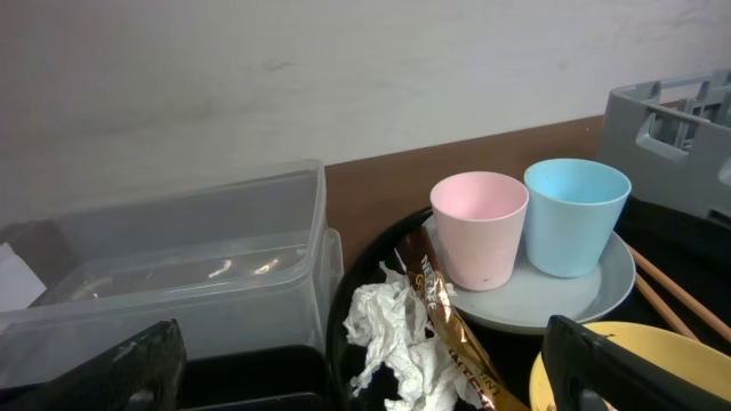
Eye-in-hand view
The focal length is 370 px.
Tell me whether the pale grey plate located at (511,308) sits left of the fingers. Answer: No.
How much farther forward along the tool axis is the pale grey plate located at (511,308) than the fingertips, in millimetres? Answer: 166 mm ahead.
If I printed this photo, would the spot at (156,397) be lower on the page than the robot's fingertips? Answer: Yes.
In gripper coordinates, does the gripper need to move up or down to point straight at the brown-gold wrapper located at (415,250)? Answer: In the gripper's frame, the vertical direction toward the brown-gold wrapper located at (415,250) is down.
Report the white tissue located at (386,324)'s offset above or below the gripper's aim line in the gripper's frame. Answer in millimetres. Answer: The up/down move of the end effector in its own frame that lines it up with the white tissue located at (386,324) is 125 mm down.
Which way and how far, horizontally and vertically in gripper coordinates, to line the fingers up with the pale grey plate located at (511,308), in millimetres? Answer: Aligning the claw with the pale grey plate located at (511,308) in the gripper's own frame takes 119 mm right and 137 mm down.
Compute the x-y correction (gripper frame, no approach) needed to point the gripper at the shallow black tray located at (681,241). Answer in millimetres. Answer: To line the gripper up with the shallow black tray located at (681,241) in its own frame, it should move 294 mm right and 108 mm down.
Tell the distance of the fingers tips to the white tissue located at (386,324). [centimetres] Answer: The white tissue located at (386,324) is 18.5 cm away.
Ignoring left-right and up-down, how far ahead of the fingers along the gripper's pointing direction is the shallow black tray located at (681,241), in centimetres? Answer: 22.4 cm from the fingertips.
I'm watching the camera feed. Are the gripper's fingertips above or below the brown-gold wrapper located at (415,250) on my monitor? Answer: In the image, the gripper's fingertips are below the brown-gold wrapper located at (415,250).
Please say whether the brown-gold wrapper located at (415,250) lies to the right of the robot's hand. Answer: Yes.
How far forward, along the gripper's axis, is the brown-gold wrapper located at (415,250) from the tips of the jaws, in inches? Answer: Estimated 7.2 in.
